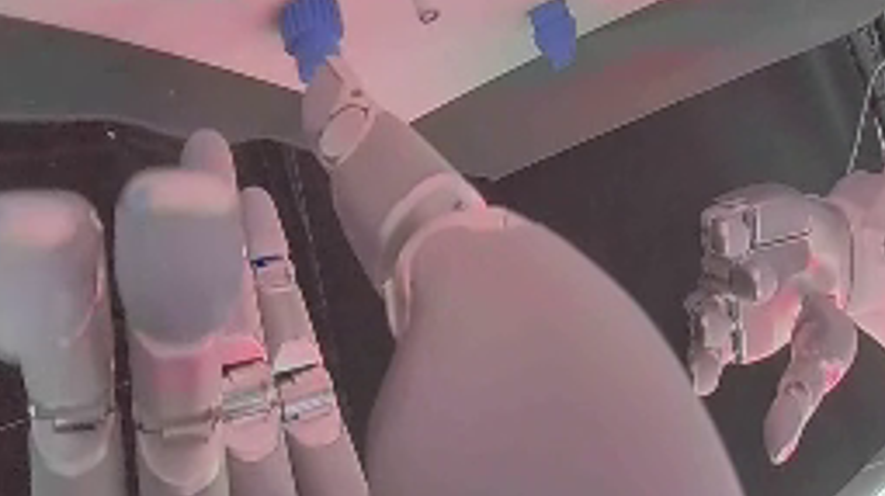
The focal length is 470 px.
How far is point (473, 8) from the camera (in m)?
0.190
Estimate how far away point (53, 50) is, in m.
0.114
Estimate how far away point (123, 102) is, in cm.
16.1
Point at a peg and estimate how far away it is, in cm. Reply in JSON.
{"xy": [310, 22], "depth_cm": 14.1}
